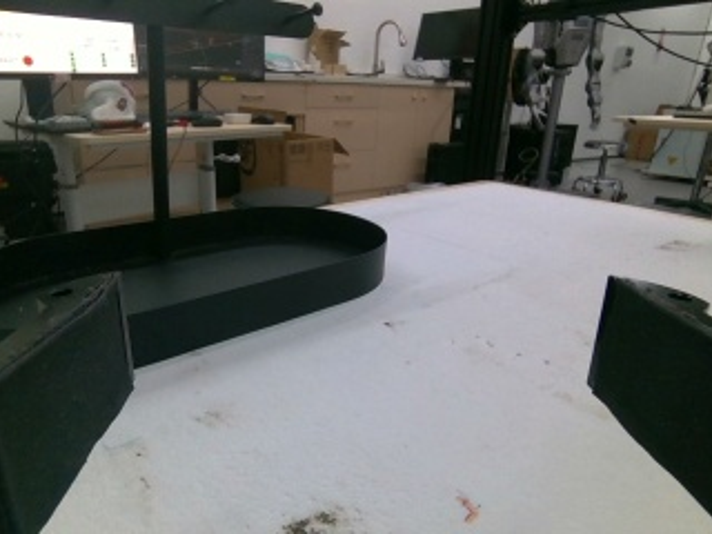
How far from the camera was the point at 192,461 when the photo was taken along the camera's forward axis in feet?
0.590

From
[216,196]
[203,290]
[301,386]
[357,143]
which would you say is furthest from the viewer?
[357,143]

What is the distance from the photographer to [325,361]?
0.255 meters

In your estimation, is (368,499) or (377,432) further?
(377,432)

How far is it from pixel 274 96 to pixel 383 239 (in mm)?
2506

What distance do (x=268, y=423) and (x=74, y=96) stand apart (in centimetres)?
186.0

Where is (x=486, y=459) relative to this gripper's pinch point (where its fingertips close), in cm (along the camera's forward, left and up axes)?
(8.1, -5.2, -6.8)

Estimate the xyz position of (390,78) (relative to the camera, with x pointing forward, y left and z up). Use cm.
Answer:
(308.3, -21.0, 119.0)

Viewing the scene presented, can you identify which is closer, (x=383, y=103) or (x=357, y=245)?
(x=357, y=245)

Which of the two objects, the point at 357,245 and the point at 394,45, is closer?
the point at 357,245

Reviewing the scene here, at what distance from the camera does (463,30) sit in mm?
3022

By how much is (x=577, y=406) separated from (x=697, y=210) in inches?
137.69

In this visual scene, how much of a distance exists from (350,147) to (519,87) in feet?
3.967

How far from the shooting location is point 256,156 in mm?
2317

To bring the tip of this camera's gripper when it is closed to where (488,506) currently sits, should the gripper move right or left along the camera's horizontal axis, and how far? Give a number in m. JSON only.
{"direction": "right", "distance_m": 0.047}

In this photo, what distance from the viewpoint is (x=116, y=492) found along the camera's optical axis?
16.2cm

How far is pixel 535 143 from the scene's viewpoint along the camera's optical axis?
3.576m

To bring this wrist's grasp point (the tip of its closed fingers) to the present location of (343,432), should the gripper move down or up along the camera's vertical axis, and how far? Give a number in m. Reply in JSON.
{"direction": "down", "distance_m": 0.062}

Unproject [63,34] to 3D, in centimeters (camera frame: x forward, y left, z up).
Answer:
(140.9, 90.6, 72.2)

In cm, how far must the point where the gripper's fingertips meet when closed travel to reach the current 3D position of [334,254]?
30.3

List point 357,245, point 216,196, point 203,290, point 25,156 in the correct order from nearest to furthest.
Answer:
point 203,290 → point 357,245 → point 25,156 → point 216,196

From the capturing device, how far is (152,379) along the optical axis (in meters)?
0.227

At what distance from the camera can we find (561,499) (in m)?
0.179

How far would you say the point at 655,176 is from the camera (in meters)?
4.178

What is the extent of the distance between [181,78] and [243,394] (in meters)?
1.913

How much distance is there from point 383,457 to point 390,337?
0.099 meters

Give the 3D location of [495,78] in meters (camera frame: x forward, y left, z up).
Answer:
(1.448, -0.401, 0.549)
